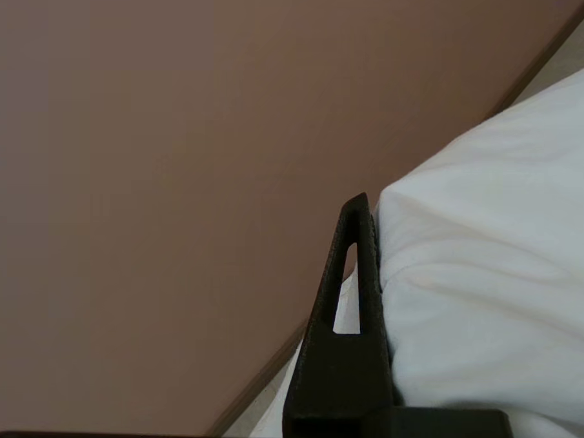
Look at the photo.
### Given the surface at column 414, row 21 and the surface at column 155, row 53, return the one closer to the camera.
surface at column 155, row 53

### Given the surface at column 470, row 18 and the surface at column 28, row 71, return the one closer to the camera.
surface at column 28, row 71

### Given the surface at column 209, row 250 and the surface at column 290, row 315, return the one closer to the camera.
surface at column 209, row 250

